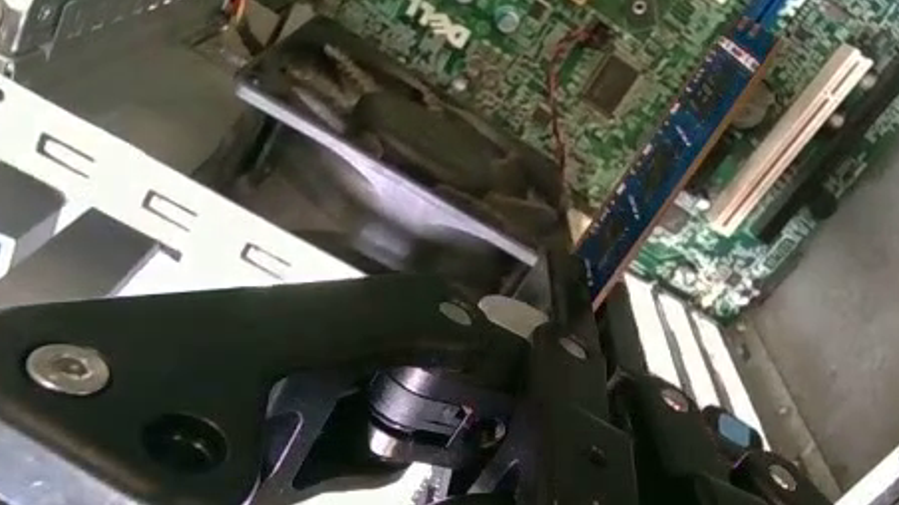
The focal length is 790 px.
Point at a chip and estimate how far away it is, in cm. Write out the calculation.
Position in the image: (615, 76)
Edges: (596, 105), (625, 62)
Apparent size = sqrt((625 - 596)^2 + (105 - 62)^2) = 52 px
Real size: about 2.0 cm
Depth = focal length * real size / apparent size = 790 * 2.0 / 52 = 30.4 cm
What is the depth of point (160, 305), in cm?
8.5
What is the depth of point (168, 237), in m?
0.170
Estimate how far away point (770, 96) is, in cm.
31.1
